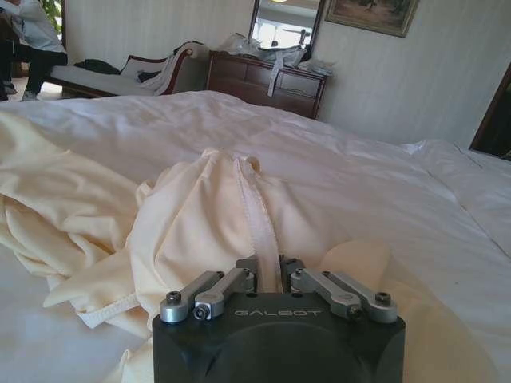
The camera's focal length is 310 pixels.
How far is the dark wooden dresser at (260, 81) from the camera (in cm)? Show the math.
Real size ≈ 114.2 cm
Endpoints: (209, 69), (321, 97)
Size in the image = √((321 - 209)² + (97 - 69)²) = 115 px
Depth = focal length · real size / size in the image = 310 · 114.2 / 115 = 307.8 cm
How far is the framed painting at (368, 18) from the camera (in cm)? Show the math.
Real size ≈ 81.2 cm
Endpoints: (326, 18), (412, 18)
Size in the image = 412 - 326 = 86 px
Depth = focal length · real size / size in the image = 310 · 81.2 / 86 = 292.7 cm
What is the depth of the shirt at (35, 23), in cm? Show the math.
Real size ≈ 32.3 cm
Endpoints: (18, 34), (46, 18)
Size in the image = √((46 - 18)² + (34 - 18)²) = 32 px
Depth = focal length · real size / size in the image = 310 · 32.3 / 32 = 312.9 cm
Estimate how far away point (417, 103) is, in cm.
317.8
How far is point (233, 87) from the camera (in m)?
3.12
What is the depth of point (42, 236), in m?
0.29
